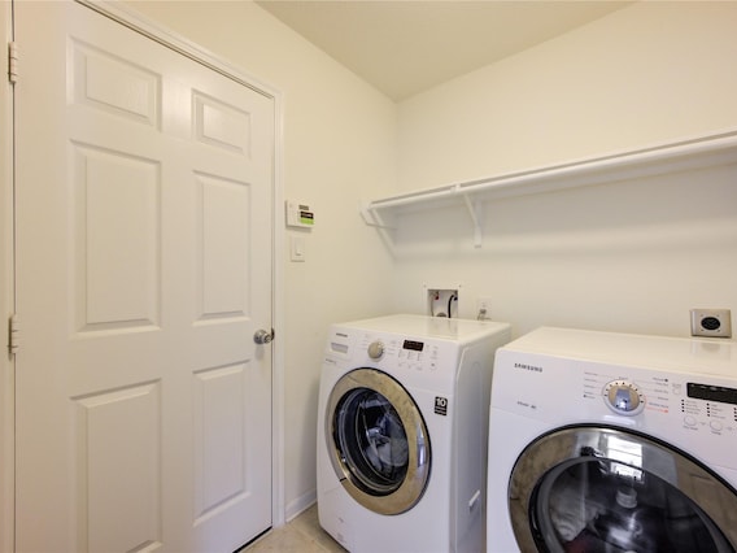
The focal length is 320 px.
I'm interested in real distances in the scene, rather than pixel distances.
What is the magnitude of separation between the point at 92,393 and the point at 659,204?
2.26 metres

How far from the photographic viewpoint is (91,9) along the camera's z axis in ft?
3.40

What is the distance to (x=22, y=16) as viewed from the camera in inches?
36.5

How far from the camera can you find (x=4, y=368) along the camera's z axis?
2.94ft

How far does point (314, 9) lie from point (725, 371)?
1955 mm

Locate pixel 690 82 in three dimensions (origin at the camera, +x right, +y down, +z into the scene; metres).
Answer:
(1.33, -0.80, 1.30)

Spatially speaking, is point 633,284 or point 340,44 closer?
point 633,284

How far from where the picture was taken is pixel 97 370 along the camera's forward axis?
3.46 feet

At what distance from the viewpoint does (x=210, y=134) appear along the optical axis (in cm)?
132

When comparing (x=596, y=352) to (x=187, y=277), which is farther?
(x=187, y=277)

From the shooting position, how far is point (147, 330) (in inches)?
45.5

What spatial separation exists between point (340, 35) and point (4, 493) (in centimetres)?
213

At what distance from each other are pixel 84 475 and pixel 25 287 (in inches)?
23.7

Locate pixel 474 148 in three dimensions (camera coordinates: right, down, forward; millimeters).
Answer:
(638, -765, 1927)

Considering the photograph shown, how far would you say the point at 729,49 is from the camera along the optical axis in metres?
1.22

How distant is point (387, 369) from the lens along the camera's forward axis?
1.23 m

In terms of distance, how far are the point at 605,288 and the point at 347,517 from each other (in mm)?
1521

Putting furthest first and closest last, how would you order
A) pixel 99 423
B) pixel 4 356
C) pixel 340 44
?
pixel 340 44 → pixel 99 423 → pixel 4 356

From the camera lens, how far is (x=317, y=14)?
1.52 meters

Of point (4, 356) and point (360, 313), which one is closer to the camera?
point (4, 356)

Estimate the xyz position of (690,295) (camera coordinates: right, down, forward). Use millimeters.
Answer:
(1332, 79, 1298)

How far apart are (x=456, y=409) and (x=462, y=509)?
382 mm

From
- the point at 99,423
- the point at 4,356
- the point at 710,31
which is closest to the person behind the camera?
the point at 4,356
